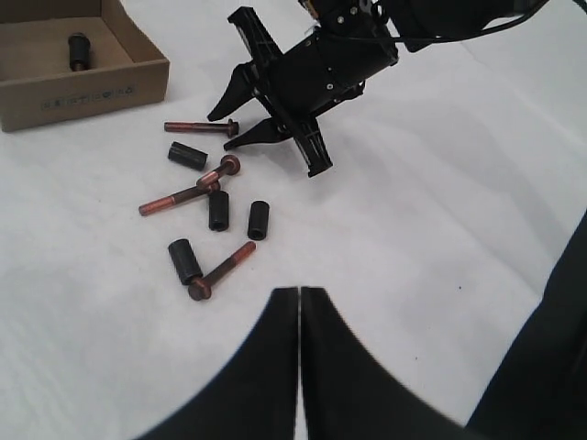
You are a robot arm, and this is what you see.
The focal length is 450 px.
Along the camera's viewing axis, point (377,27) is 13 inches out.
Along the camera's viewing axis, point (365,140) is 22 inches out.
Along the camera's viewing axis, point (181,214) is 16 inches out.
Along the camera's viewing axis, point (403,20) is 13 inches out.
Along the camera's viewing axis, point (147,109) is 19 inches out.
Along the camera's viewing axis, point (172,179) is 17 inches out.
